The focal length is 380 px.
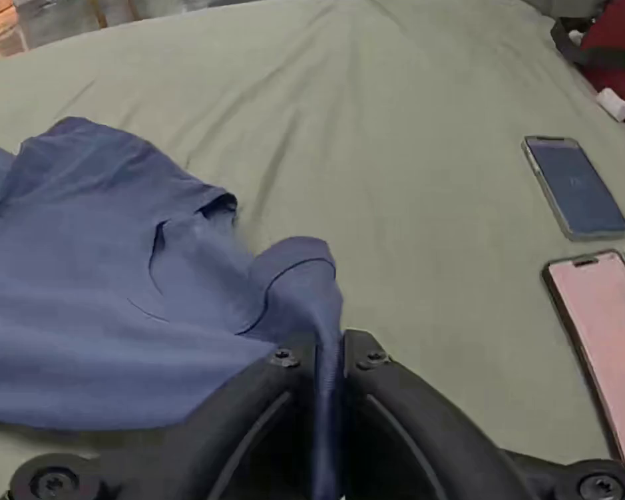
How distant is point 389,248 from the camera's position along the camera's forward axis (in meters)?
0.284

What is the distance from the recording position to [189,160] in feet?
1.230

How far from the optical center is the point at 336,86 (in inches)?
18.10

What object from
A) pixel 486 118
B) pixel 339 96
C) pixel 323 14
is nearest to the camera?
pixel 486 118

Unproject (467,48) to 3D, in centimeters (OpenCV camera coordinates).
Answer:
(25.6, -32.3, 52.3)

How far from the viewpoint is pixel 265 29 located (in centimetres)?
65.3

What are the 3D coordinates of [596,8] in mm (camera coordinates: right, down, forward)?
(533, -423, 466)

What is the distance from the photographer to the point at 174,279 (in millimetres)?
258

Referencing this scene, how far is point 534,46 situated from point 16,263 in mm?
783

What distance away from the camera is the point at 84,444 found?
18.4 cm

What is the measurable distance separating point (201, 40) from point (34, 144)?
42.4 cm

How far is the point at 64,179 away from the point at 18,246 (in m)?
0.105

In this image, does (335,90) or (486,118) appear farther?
(335,90)

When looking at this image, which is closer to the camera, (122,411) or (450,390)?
(122,411)

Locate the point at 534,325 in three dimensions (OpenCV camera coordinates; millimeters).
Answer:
(150, 58, 230)

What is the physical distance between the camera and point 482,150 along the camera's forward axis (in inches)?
13.81

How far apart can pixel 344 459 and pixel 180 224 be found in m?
0.231

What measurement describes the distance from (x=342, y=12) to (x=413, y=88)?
1.302ft

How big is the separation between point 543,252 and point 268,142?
28.5 cm

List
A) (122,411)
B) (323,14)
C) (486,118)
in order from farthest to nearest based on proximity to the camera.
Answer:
(323,14) → (486,118) → (122,411)

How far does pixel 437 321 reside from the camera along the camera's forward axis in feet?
0.796

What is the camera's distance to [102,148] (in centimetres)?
36.6
